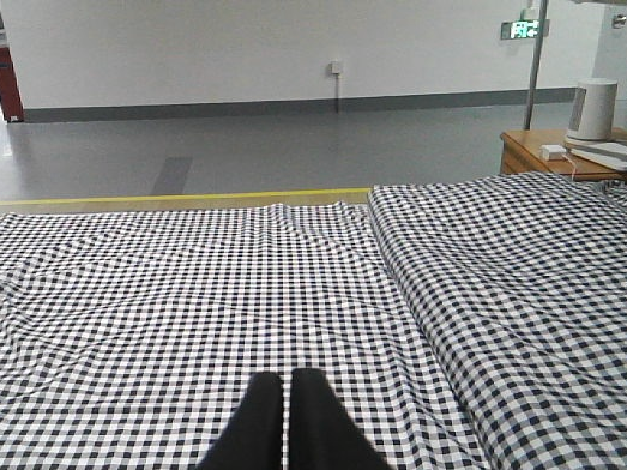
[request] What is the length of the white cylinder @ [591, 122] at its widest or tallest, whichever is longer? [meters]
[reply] The longest visible dimension of the white cylinder @ [591, 122] is 0.183 m.
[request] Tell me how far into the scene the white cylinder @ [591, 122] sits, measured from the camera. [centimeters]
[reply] Seen from the camera, the white cylinder @ [591, 122] lies at a depth of 183.4 cm.
